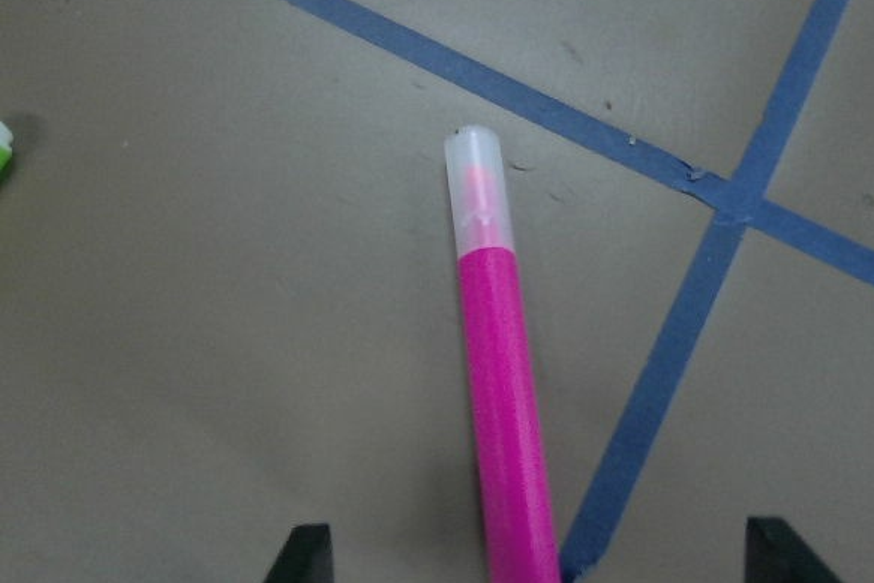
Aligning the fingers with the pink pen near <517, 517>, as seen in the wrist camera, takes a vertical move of 0.006 m up.
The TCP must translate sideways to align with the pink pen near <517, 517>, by 0.004 m to the left.
